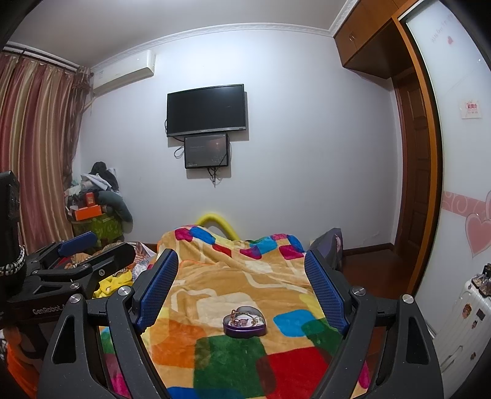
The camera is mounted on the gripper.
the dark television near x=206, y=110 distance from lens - 5.0 feet.
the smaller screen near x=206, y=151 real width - 1.3 feet.
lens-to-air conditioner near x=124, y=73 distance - 4.6 feet.
